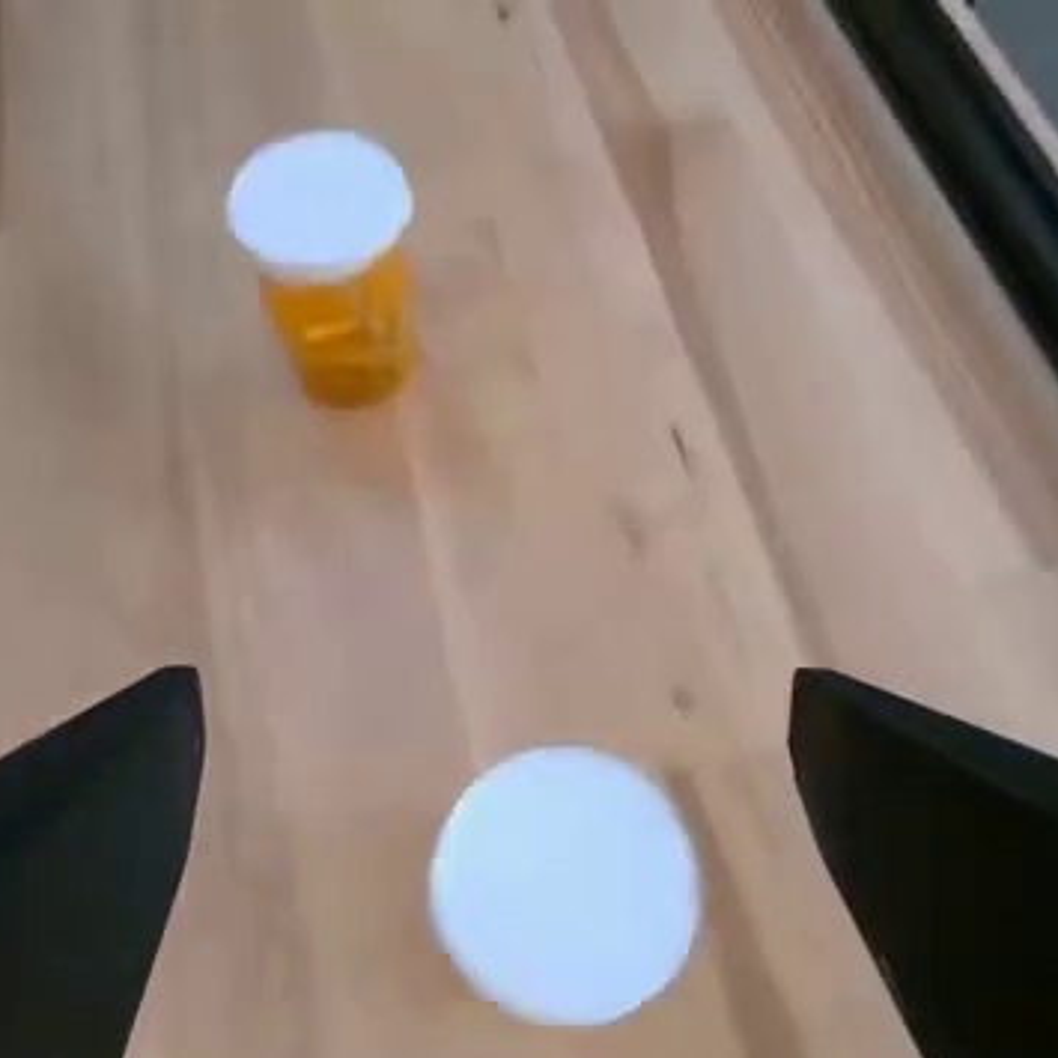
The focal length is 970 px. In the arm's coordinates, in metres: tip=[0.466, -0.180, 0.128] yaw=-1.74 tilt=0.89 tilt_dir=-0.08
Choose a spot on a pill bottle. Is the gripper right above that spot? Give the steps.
Pill bottle: at (561, 889)
Where the gripper would land: (525, 840)
Offset right in the image ≈ 0.005 m
Offset up in the image ≈ -0.008 m
Image right, in the arm's axes = (cos(yaw), sin(yaw)) = (cos(-1.74), sin(-1.74)) = (-0.168, -0.986)
Image up, in the arm's axes = (-sin(yaw), cos(yaw)) = (0.986, -0.168)
Move = offset right × image right + offset up × image up = 0.005 × (-0.168, -0.986) + (-0.008) × (0.986, -0.168) = (-0.009, -0.004) m
New position = tip + move = (0.466, -0.180) + (-0.009, -0.004) = (0.457, -0.184) m
Distance to move = √((-0.009)² + (-0.004)²) = 0.010 m
Lined up (within 0.02 m)? 0.010 < 0.02, so yes
